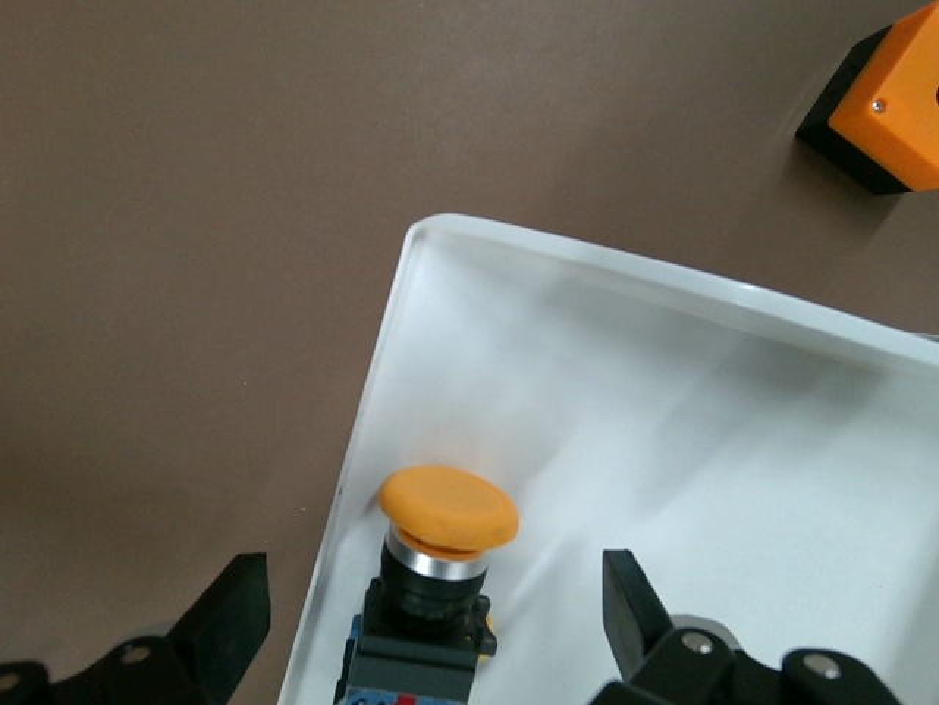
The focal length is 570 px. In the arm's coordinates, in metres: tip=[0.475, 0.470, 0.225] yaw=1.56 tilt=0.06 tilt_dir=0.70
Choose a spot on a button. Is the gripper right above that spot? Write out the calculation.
Button: at (440, 552)
Where the gripper would land: (435, 561)
Gap right in the image ≈ 0.002 m
Gap up in the image ≈ 0.010 m
Image right, in the arm's axes = (cos(yaw), sin(yaw)) = (cos(1.56), sin(1.56)) = (0.011, 1.000)
Image up, in the arm's axes = (-sin(yaw), cos(yaw)) = (-1.000, 0.011)
Move = gap right × image right + gap up × image up = 0.002 × (0.011, 1.000) + 0.010 × (-1.000, 0.011) = (-0.010, 0.002) m
Goal = tip + move = (0.475, 0.470) + (-0.010, 0.002) = (0.465, 0.472) m
Distance to move = √((-0.010)² + 0.002²) = 0.010 m
Lined up (within 0.02 m)? 0.010 < 0.02, so yes
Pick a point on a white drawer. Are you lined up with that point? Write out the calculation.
White drawer: at (704, 439)
Where the gripper would land: (435, 561)
Gap right in the image ≈ 0.083 m
Gap up in the image ≈ 0.030 m
Image right, in the arm's axes = (cos(yaw), sin(yaw)) = (cos(1.56), sin(1.56)) = (0.011, 1.000)
Image up, in the arm's axes = (-sin(yaw), cos(yaw)) = (-1.000, 0.011)
Move = gap right × image right + gap up × image up = 0.083 × (0.011, 1.000) + 0.030 × (-1.000, 0.011) = (-0.029, 0.083) m
Goal = tip + move = (0.475, 0.470) + (-0.029, 0.083) = (0.446, 0.553) m
Distance to move = √((-0.029)² + 0.083²) = 0.088 m
Lined up (within 0.02 m)? 0.088 ≥ 0.02, so no
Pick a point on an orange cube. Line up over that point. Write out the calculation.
Orange cube: at (886, 109)
Where the gripper would land: (435, 561)
Gap right in the image ≈ 0.253 m
Gap up in the image ≈ 0.166 m
Image right, in the arm's axes = (cos(yaw), sin(yaw)) = (cos(1.56), sin(1.56)) = (0.011, 1.000)
Image up, in the arm's axes = (-sin(yaw), cos(yaw)) = (-1.000, 0.011)
Move = gap right × image right + gap up × image up = 0.253 × (0.011, 1.000) + 0.166 × (-1.000, 0.011) = (-0.163, 0.255) m
Goal = tip + move = (0.475, 0.470) + (-0.163, 0.255) = (0.312, 0.725) m
Distance to move = √((-0.163)² + 0.255²) = 0.303 m
Lined up before the move (within 0.02 m)? 0.303 ≥ 0.02, so no
